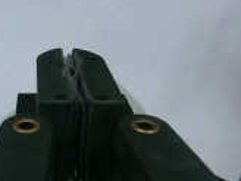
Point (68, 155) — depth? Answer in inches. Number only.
3

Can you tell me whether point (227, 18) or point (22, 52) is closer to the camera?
point (22, 52)

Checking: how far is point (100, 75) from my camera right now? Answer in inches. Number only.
4

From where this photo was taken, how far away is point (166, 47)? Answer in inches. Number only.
13

